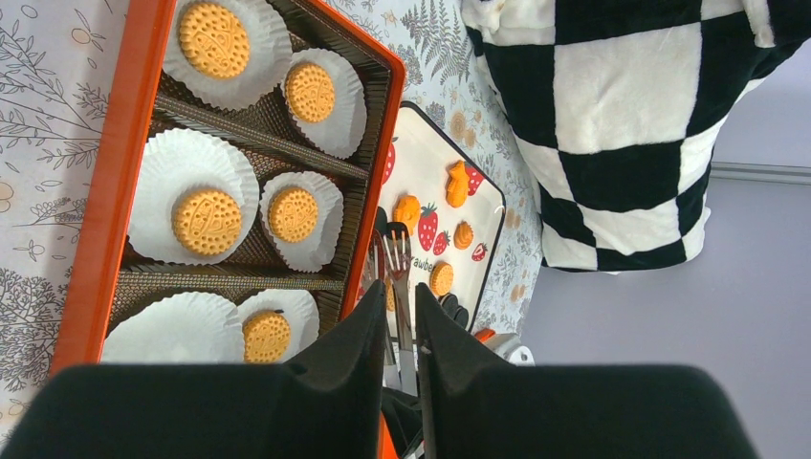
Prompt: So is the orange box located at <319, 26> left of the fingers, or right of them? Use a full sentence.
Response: In the photo, the orange box located at <319, 26> is found to the left of the gripper.

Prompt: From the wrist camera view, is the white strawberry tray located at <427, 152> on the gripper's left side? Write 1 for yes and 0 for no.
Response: 0

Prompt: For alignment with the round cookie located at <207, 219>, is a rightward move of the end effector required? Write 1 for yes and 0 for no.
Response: 0

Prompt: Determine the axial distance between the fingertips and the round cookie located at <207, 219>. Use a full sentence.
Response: The forward offset of the round cookie located at <207, 219> from the gripper's fingertips along the approach axis is 11.4 centimetres.

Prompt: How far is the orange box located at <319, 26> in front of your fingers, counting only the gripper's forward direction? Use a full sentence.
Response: The orange box located at <319, 26> lies ahead of the gripper tips, along the gripper axis, by 25.2 centimetres.

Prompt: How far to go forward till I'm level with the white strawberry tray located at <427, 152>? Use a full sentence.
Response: In the pointing direction, the distance still to close between the jaws and the white strawberry tray located at <427, 152> is 33.1 centimetres.

